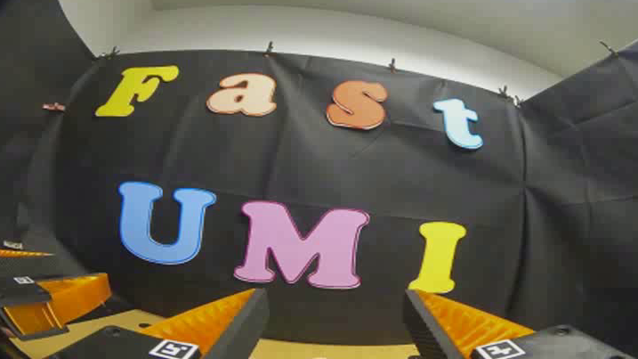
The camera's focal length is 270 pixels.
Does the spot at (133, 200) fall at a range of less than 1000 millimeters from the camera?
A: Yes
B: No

A: Yes

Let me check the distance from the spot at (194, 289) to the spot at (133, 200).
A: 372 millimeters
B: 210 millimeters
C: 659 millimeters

A: 372 millimeters

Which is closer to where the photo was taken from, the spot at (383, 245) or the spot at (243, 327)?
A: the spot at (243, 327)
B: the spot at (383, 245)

A: the spot at (243, 327)

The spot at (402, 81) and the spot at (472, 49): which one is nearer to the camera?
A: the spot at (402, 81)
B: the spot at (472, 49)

A: the spot at (402, 81)

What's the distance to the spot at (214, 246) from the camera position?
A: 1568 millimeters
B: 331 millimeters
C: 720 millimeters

C: 720 millimeters

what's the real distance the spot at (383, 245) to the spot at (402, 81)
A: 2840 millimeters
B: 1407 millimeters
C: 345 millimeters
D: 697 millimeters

D: 697 millimeters

